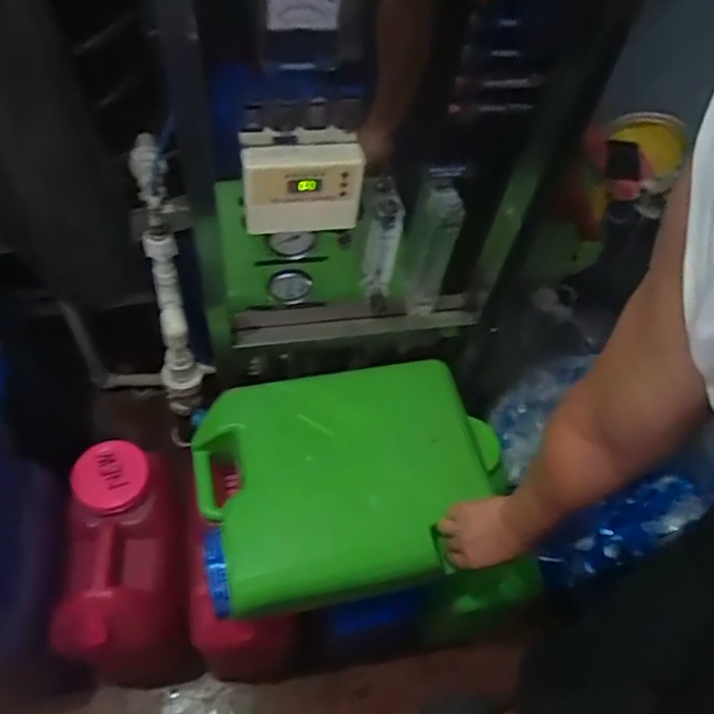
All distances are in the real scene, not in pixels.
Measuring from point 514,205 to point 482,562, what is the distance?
464 mm

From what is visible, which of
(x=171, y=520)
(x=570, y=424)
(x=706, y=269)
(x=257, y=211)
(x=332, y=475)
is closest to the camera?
(x=706, y=269)

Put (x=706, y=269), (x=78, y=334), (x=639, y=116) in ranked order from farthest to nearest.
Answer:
(x=639, y=116)
(x=78, y=334)
(x=706, y=269)

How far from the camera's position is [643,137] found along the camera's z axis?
4.819 feet

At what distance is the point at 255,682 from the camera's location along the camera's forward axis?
121.1 centimetres

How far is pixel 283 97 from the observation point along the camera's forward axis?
0.616 metres

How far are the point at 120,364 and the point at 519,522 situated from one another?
3.455ft

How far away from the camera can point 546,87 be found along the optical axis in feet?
2.269

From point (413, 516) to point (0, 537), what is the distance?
57.4cm

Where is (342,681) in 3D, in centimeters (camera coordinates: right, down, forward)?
(-3.1, 65.5, 121.7)

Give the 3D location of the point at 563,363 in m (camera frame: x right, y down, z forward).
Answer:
(0.448, 0.016, 1.348)

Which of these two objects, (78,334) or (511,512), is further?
(78,334)

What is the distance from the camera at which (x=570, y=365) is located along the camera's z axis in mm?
1332

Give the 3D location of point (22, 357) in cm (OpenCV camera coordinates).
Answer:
(-64.1, 0.0, 113.8)

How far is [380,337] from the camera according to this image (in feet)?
3.198

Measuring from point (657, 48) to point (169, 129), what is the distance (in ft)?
3.485

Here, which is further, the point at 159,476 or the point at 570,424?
the point at 159,476

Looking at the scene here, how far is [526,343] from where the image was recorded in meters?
1.368

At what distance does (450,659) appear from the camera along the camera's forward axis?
1.239 m

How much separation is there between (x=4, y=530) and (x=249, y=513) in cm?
33.6

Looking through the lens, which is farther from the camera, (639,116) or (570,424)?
(639,116)

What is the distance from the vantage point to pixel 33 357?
1156mm

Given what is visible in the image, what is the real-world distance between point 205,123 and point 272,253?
0.291 m
